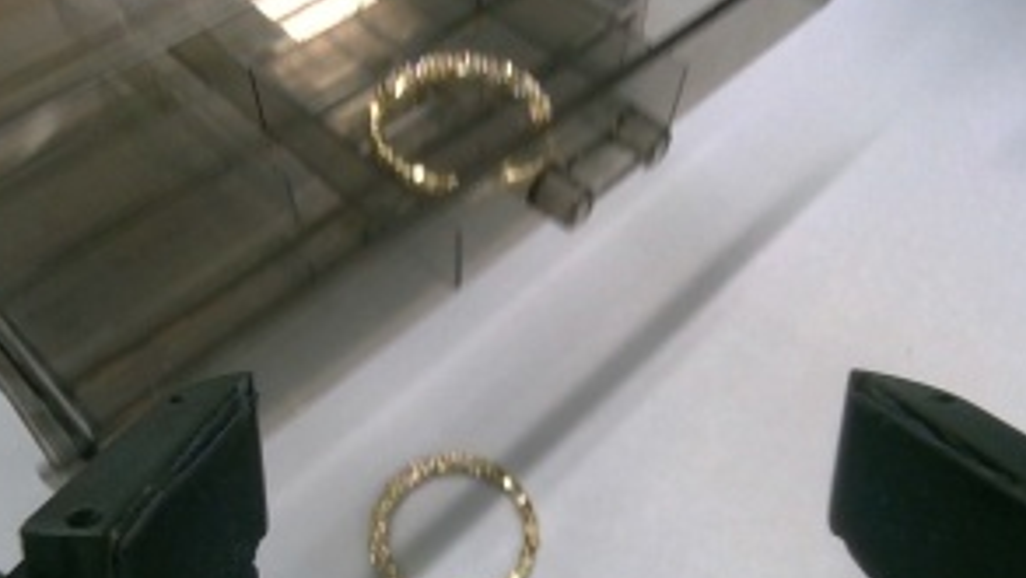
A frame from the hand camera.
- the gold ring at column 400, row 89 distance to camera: 0.190m.
